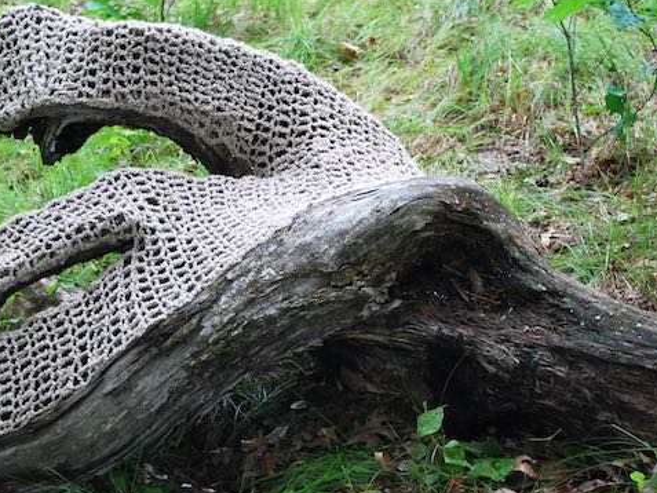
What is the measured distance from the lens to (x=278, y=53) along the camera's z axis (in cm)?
570

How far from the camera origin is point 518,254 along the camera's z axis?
10.2 feet

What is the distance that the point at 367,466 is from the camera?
10.1 feet

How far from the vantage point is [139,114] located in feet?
11.3

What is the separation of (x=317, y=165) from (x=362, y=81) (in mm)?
2138

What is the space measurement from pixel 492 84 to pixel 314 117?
188 centimetres

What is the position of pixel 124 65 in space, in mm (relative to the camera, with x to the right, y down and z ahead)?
(-718, -639, 3426)

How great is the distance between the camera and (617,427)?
117 inches

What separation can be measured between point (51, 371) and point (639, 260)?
234cm

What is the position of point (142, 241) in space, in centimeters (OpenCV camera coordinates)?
(-59, -2, 310)

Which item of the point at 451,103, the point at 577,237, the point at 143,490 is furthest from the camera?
the point at 451,103

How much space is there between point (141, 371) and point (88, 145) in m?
2.61

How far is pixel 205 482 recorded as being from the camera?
3270mm

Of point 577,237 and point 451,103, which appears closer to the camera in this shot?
point 577,237

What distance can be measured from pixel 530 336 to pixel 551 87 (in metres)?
2.27

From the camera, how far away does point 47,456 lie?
9.47 feet

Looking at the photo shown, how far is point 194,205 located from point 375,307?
686 millimetres

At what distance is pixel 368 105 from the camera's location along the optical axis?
5.24m

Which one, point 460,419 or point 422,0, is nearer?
point 460,419

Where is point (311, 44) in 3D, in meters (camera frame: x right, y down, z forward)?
(-0.10, -1.18, 5.74)

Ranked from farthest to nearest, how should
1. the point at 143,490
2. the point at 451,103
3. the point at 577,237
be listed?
the point at 451,103
the point at 577,237
the point at 143,490

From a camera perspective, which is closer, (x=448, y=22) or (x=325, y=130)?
(x=325, y=130)

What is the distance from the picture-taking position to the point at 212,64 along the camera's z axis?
11.4 feet
